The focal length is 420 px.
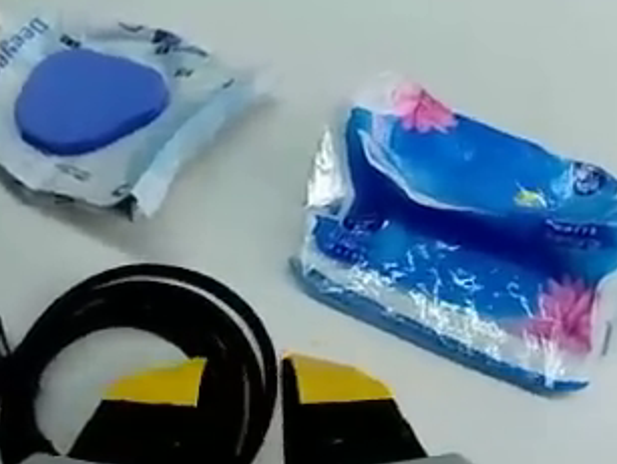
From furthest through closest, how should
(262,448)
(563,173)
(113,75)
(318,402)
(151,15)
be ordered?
(151,15), (113,75), (563,173), (262,448), (318,402)

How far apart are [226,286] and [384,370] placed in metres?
0.067

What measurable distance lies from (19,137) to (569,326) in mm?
286

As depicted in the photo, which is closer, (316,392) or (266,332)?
(316,392)

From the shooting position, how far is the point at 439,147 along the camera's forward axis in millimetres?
184

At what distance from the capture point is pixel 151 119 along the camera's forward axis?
197mm

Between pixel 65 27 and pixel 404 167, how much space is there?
249 mm

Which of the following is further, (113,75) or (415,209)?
(113,75)

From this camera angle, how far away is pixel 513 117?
0.199m

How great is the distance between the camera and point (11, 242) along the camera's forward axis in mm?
171

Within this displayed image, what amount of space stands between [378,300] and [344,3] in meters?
0.202

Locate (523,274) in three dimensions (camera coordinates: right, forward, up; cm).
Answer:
(8.3, 14.9, -1.8)

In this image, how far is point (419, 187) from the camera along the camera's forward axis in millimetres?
152

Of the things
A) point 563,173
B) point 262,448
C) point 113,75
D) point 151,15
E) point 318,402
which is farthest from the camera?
point 151,15

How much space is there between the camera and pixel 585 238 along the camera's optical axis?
0.431 ft

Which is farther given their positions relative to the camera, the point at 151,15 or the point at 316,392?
the point at 151,15

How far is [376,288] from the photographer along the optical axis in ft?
0.502

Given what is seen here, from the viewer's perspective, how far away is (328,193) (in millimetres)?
155

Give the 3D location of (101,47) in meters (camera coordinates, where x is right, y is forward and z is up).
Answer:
(-0.131, 0.231, 0.118)

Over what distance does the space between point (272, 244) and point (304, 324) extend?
36 mm

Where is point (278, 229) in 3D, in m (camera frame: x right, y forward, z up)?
(-0.012, 0.173, 0.001)

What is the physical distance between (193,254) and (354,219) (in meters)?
0.065

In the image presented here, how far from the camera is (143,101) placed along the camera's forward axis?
0.198m
